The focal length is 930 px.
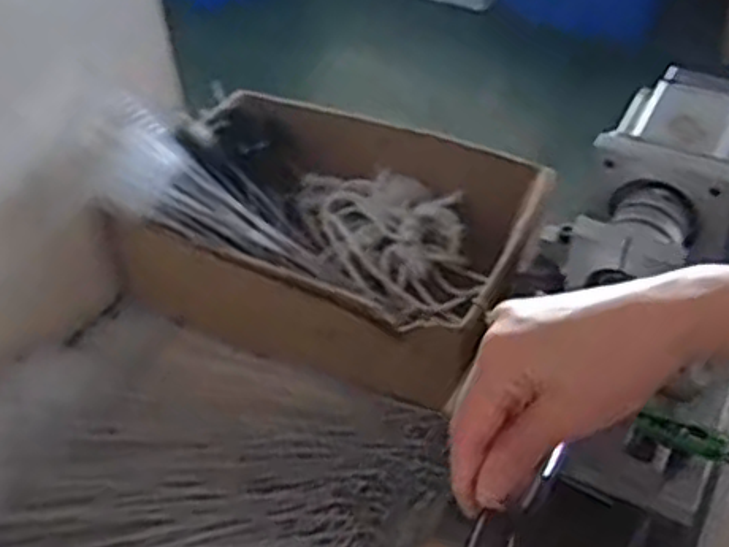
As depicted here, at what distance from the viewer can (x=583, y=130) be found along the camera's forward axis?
2192 mm

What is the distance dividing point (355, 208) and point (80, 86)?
219 mm

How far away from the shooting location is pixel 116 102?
640 mm

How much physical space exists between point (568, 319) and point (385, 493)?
0.241m

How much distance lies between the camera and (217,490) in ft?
1.845

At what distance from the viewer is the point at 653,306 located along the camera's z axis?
373mm

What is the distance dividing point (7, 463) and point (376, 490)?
0.217 meters

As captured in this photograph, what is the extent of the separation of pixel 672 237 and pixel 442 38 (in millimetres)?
1819

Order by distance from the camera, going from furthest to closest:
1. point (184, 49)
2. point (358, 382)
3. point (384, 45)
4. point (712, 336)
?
point (384, 45), point (184, 49), point (358, 382), point (712, 336)

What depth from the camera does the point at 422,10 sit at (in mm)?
2268

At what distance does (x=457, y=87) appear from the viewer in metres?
2.214

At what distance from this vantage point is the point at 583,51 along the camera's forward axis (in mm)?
2251

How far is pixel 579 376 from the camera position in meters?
0.392

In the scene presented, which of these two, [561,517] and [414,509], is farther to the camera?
[414,509]

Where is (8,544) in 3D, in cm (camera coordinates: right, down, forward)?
(-18.8, 14.3, 51.8)

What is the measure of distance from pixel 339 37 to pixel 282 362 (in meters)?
1.589

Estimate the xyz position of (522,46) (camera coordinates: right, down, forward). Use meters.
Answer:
(0.391, -0.561, 2.246)

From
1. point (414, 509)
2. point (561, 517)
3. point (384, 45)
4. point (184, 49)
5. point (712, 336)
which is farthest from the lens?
point (384, 45)

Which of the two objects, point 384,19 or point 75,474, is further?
point 384,19

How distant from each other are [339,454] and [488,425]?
20.6cm

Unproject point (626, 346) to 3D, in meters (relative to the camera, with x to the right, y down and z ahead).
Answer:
(0.108, 0.030, 0.383)

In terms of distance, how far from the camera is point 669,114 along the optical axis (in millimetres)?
562
